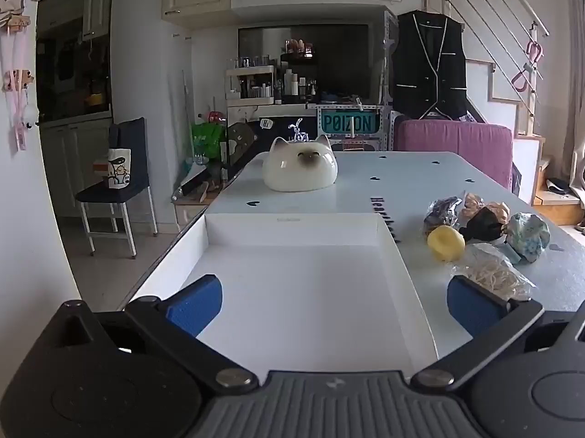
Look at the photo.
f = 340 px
Hey, quick one: is the white cat-face ceramic holder @ <299, 166> or the floral blue cloth @ <527, 236> the smaller object in real life? Return JSON. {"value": "floral blue cloth"}
which way must the floral blue cloth @ <527, 236> travel sideways to end up centred in the photo? Return JSON. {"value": "left"}
Horizontally speaking, does the black scrunchie need to move left or right to be in the middle of the image? Return JSON. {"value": "left"}
If the white cat-face ceramic holder @ <299, 166> stays put, does the floral blue cloth @ <527, 236> need a nudge closer to the camera or farther from the camera to meet it? Return JSON. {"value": "farther"}
With the dark shiny bag @ <442, 208> as the goal, is the required motion of the white cat-face ceramic holder @ <299, 166> to the left or to the right in the image? Return JSON. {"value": "right"}
in this photo, which way does the white shallow box @ <299, 276> have to slide to end up at the yellow sponge: right or left? Return JSON. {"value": "right"}
To reach where the white cat-face ceramic holder @ <299, 166> sits, must the white shallow box @ <299, 276> move closer to the camera or farther from the camera? Return JSON. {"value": "farther"}
